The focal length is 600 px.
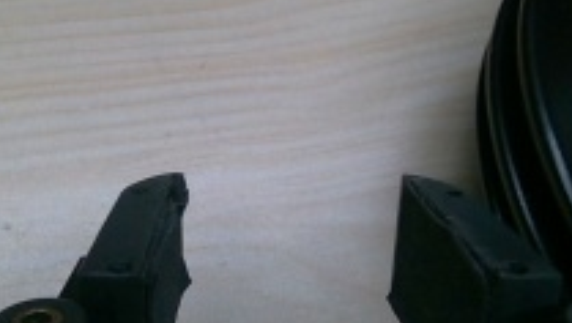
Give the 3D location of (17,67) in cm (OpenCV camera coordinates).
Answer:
(-7.7, -2.7, 16.6)

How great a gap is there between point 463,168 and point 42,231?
11.7cm

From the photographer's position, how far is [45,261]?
137 millimetres

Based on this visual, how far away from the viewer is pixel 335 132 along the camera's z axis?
0.574 feet

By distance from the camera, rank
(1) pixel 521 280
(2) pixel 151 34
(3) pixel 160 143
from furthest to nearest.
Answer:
(2) pixel 151 34
(3) pixel 160 143
(1) pixel 521 280

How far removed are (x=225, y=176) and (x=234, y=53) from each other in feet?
0.147

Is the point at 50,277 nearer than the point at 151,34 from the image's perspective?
Yes

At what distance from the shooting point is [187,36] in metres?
0.185

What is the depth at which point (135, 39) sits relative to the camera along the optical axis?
0.180m

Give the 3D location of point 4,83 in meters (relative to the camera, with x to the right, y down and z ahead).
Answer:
(-0.079, -0.022, 0.162)

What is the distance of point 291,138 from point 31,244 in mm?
76

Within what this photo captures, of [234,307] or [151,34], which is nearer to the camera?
[234,307]

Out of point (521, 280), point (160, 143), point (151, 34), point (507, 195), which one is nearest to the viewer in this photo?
point (521, 280)

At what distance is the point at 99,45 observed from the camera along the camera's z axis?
17.6 cm

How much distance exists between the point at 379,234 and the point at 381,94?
0.160 feet

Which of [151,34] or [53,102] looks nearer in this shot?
[53,102]

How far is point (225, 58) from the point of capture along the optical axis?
0.183 metres

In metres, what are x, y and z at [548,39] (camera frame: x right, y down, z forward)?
(0.063, -0.029, 0.149)

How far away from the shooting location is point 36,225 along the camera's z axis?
14.2 cm

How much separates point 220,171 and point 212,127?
1.5cm

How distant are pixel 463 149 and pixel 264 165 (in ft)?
0.200

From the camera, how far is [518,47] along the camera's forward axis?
0.484 feet

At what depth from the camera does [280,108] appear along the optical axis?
0.578 ft
